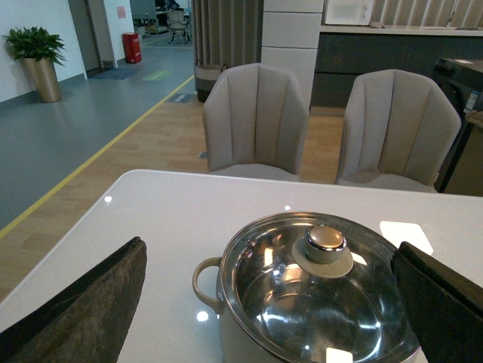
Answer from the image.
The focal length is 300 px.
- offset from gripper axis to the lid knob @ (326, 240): right: 0.082 metres; down: 0.140 metres
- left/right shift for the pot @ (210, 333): left: 0.053 metres
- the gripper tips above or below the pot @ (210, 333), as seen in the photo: above
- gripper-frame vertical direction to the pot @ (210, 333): down
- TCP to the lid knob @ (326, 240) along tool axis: 0.170 metres
